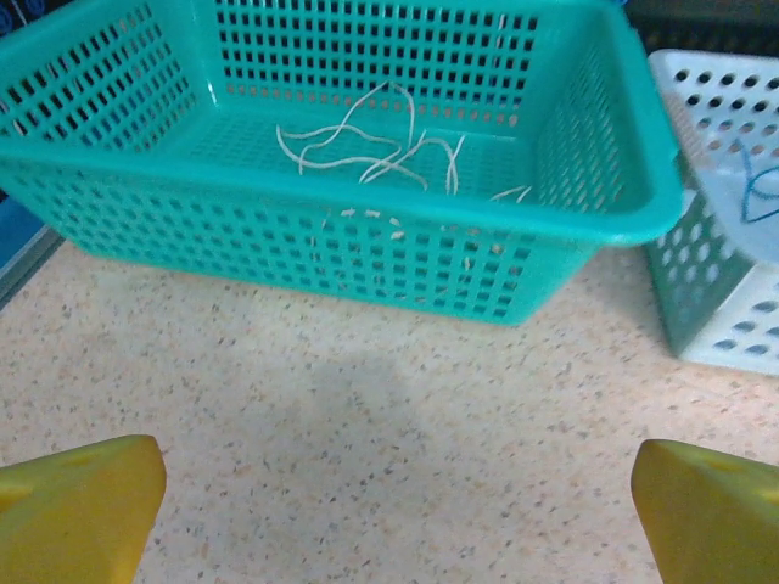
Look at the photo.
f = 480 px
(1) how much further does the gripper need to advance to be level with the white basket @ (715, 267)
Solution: 13.4 centimeters more.
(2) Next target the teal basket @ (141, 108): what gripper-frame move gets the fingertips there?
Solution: That's 18.9 centimeters to the left, 3.5 centimeters up and 29.9 centimeters forward.
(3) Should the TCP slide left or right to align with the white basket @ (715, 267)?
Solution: Right, judging by the image.
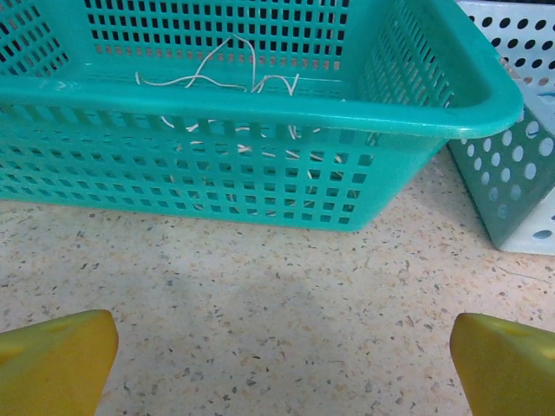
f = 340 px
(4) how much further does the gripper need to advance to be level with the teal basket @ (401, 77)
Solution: 16.8 centimeters more.
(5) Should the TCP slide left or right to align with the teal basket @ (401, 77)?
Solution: Right, judging by the image.
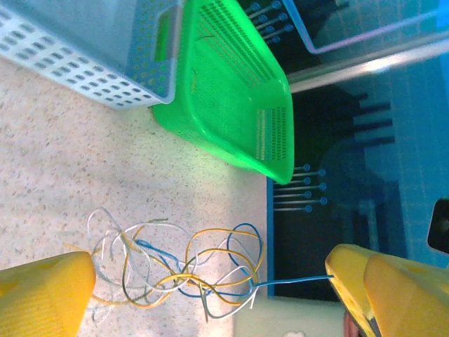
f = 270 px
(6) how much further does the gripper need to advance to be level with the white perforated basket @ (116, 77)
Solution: 20.4 centimeters more.
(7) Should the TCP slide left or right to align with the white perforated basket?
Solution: Left, judging by the image.
